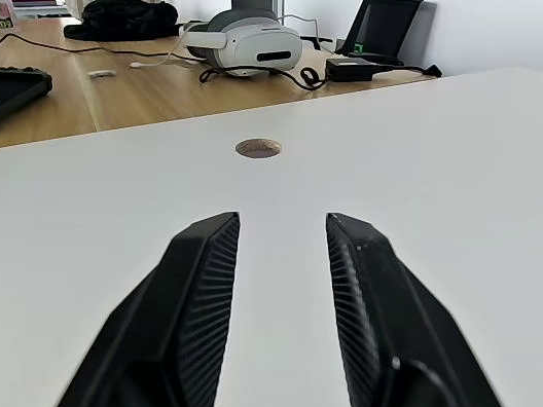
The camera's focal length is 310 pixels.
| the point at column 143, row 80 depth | 57 cm |
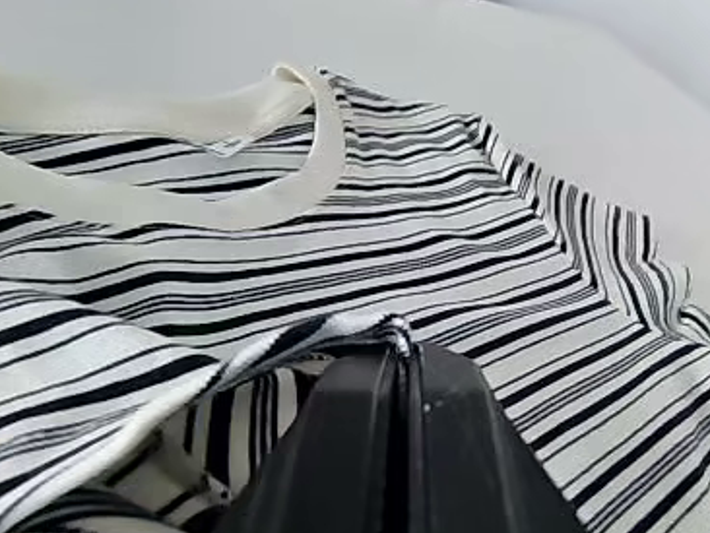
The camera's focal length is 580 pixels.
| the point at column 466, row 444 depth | 6 cm |
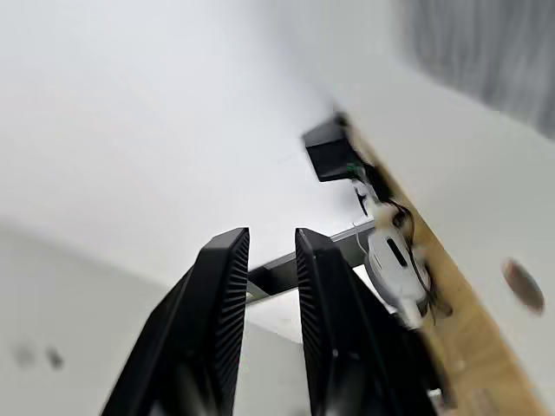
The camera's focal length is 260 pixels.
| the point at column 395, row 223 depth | 58 cm |
